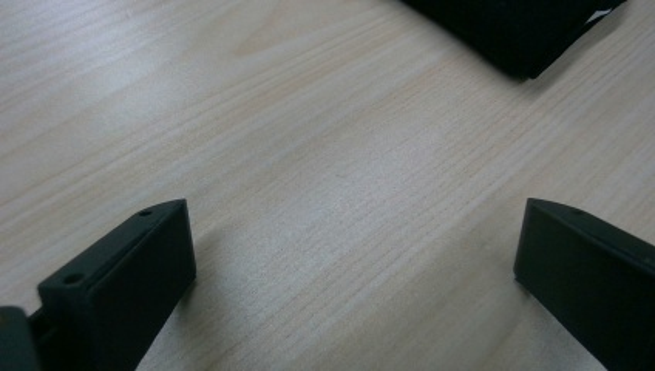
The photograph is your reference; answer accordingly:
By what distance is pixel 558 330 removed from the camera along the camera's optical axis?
0.305ft

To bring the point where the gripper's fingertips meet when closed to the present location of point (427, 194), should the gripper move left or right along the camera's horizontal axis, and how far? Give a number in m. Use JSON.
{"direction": "right", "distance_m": 0.023}

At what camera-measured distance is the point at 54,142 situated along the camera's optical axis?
0.391 ft

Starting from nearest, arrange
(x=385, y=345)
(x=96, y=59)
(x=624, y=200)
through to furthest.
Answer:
1. (x=385, y=345)
2. (x=624, y=200)
3. (x=96, y=59)

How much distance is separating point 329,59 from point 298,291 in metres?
0.093

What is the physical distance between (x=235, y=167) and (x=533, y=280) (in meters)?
0.094

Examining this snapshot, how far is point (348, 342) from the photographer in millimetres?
91

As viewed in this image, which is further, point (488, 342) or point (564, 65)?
point (564, 65)

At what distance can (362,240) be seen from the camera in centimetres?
10.4

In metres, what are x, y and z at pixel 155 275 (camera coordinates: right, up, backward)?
(-0.036, -0.019, -0.069)

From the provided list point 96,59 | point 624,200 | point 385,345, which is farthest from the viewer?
point 96,59

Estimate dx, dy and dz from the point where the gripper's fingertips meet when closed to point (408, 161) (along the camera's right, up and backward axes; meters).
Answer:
(0.019, 0.016, -0.003)

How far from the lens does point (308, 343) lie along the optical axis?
0.091 meters

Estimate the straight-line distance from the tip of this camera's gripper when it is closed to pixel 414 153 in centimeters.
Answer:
2.9

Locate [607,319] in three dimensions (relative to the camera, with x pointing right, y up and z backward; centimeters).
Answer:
(5.3, -2.5, -6.4)

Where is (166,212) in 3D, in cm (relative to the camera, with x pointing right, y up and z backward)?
(-3.7, -0.6, -7.6)

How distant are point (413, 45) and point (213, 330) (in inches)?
5.16

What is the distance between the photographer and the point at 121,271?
60 mm

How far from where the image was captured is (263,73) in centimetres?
13.5

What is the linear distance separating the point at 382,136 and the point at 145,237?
0.083 m

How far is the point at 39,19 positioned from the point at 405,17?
0.539 feet

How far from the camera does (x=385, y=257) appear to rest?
0.102 meters

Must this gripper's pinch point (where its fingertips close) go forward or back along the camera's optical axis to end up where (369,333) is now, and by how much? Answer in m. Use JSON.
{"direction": "back", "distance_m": 0.021}

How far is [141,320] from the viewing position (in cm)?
6.5

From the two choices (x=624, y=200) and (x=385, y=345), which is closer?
(x=385, y=345)

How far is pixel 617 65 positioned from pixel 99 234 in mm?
205
